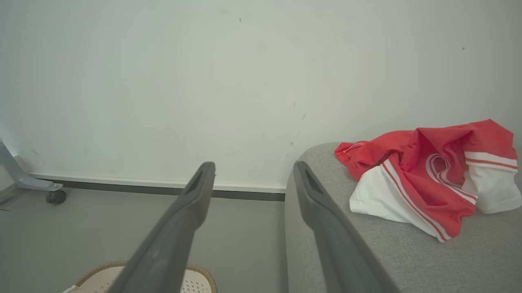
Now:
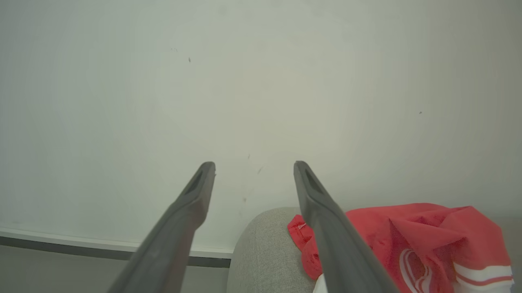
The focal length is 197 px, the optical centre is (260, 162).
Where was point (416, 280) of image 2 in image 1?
[437, 173]
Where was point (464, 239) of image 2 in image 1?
[471, 132]
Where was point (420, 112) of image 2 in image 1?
[463, 44]
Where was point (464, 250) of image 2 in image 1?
[471, 139]
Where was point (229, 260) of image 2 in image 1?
[283, 195]
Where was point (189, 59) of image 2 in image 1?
[239, 19]
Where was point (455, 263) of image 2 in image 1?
[465, 151]
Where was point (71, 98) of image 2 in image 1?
[147, 69]
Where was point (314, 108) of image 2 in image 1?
[354, 51]
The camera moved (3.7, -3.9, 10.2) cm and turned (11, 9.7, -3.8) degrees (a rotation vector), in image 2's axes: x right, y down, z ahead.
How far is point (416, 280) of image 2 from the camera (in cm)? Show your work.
Same point in image 1: (437, 173)
Lens distortion: too large to triangulate
Depth by eye ≈ 19.8 cm
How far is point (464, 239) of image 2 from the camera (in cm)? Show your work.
Same point in image 1: (471, 132)
Lens distortion: too large to triangulate
Depth by eye ≈ 15.7 cm
